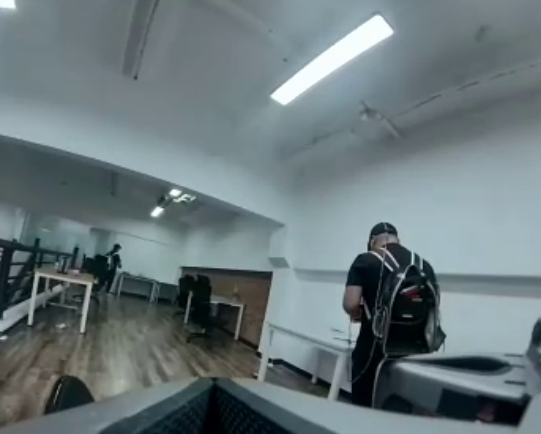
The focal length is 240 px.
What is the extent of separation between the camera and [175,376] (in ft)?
6.508

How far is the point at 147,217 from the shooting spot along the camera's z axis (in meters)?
5.437

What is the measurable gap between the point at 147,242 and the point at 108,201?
142.3cm

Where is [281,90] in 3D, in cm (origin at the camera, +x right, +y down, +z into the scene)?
(13.9, -121.6, 226.6)

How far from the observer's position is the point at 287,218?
3.942m

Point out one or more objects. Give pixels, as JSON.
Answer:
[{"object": "chair", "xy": [70, 392]}]

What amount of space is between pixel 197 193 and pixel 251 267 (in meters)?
2.050

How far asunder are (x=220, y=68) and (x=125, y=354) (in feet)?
12.004

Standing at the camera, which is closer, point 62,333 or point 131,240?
point 62,333

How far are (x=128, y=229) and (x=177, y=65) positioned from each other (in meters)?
4.020

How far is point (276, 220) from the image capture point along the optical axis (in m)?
3.796

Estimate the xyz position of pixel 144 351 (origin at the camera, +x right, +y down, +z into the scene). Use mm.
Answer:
(-1549, 1691, 2407)

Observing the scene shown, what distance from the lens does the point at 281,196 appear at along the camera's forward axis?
394.2 cm

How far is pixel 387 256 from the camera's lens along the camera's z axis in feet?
4.633

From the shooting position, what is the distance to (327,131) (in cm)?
347.9

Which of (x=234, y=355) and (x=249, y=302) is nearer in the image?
(x=234, y=355)

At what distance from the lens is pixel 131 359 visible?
2047 mm

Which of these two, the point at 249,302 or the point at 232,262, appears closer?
the point at 249,302
